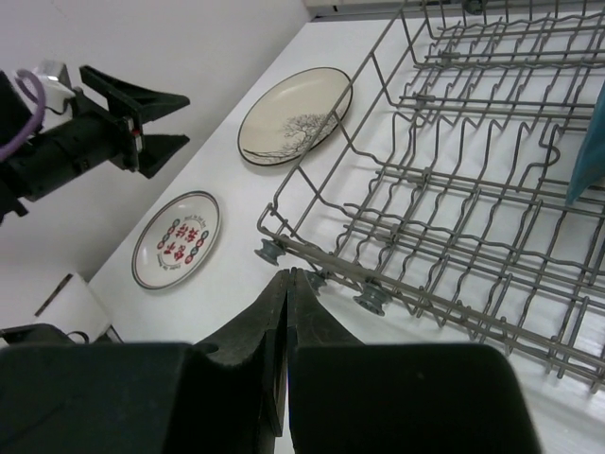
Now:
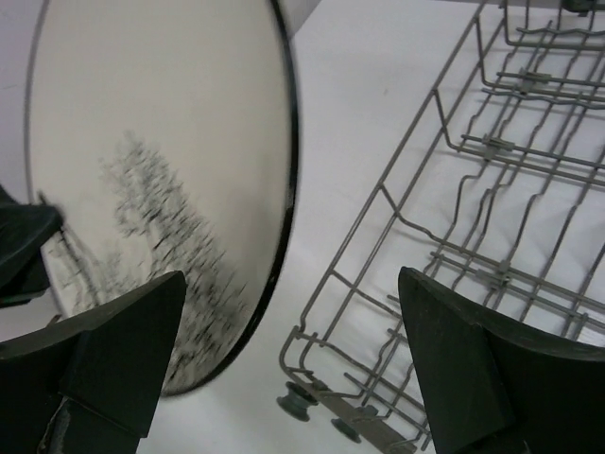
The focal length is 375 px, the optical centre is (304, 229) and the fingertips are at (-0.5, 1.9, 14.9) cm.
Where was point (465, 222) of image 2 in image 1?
[402, 152]
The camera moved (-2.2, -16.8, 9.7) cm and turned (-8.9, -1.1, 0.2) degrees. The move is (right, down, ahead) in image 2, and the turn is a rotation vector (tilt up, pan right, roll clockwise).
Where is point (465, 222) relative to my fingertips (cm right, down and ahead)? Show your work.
Match in image 1: (402, 152)
Lens distortion: small
Corrected for the turn = (402, 152) rotated by (8.9, 1.1, -0.2) degrees = (414, 88)
Parallax in y = 88 - 222 = -134 px
Pixels from centre = 88 - 229 = -141 px
Depth = (focal length · move down - pixels from centre · move ahead) / parallax = (375 · (-16.8) - (-141) · 9.7) / (-134) = (-6300 - (-1367.7)) / (-134) = -4932.3 / (-134) = 36.8 cm
Right of the camera = (x - centre x) · depth / focal length = (465 - 304) · 36.8 / 375 = 15.8 cm
Down from the camera = (y - centre y) · depth / focal length = (222 - 229) · 36.8 / 375 = -0.7 cm
Offset = (right, down, depth) - fingertips = (15.8, -0.7, 36.8) - (-0.5, 1.9, 14.9) = (16.3, -2.6, 21.9) cm
Would closing now pinch that exact spot? no
